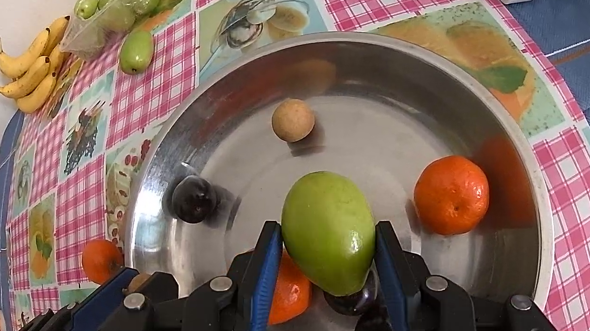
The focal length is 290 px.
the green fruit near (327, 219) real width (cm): 3.6
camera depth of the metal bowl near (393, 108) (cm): 16.4
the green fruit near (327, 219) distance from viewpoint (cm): 10.6
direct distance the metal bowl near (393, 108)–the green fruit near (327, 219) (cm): 8.6
